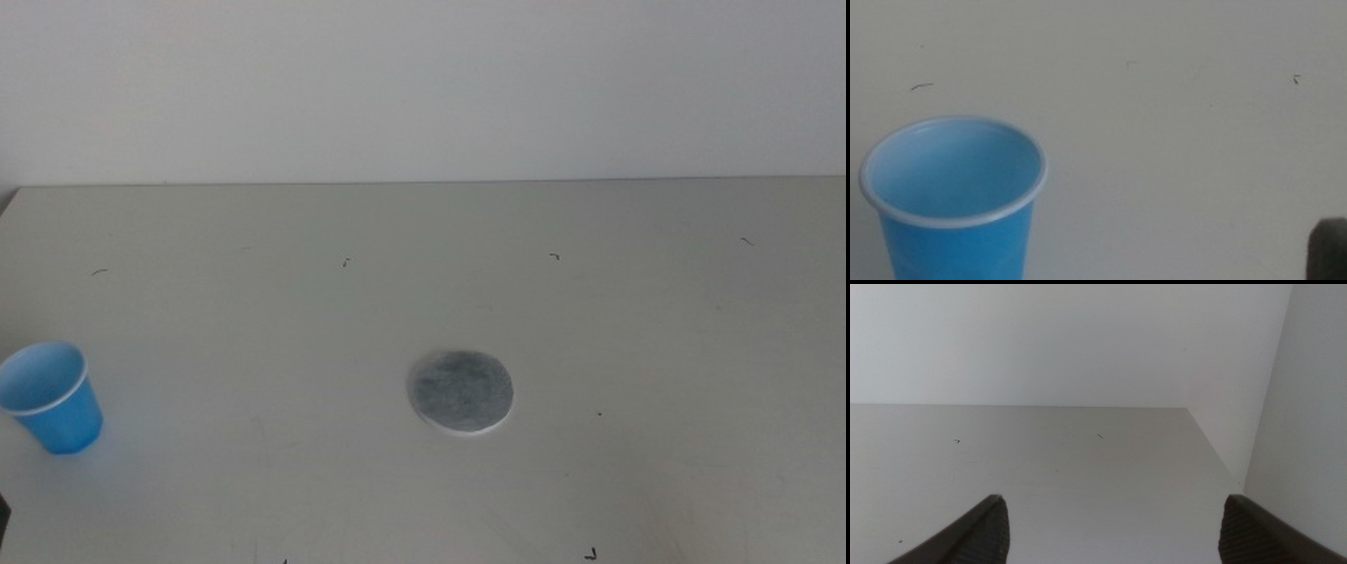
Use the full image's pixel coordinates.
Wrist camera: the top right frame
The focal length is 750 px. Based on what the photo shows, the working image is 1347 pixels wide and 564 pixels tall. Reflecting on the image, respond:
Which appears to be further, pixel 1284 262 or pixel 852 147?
pixel 852 147

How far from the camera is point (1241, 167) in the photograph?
1.471 ft

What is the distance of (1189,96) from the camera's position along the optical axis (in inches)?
20.29

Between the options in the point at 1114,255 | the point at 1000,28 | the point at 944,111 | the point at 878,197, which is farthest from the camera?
the point at 1000,28

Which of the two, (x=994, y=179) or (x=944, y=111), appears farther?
(x=944, y=111)

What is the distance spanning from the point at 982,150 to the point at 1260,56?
30.7cm

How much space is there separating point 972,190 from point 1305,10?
0.411 m

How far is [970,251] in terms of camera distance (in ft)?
0.947

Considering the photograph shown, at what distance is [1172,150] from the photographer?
0.458 metres

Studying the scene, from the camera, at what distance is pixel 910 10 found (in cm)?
61.2

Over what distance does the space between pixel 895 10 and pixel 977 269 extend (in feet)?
1.216

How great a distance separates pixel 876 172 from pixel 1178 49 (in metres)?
0.323

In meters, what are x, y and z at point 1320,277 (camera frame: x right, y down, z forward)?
(0.033, 0.020, 0.115)

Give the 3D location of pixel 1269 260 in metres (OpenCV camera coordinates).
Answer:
(0.083, 0.059, 0.381)

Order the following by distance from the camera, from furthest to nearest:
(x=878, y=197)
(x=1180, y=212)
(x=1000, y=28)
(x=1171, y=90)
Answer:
1. (x=1000, y=28)
2. (x=1171, y=90)
3. (x=1180, y=212)
4. (x=878, y=197)

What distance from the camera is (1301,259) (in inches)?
15.10

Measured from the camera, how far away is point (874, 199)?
0.282 meters

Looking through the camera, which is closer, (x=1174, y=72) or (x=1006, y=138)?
(x=1006, y=138)

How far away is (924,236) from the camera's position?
0.921ft

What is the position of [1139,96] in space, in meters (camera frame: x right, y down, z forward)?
(0.028, -0.030, 0.512)

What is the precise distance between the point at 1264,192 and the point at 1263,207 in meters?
0.014

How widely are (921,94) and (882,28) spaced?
0.112 m

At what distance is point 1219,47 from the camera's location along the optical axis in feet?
1.909
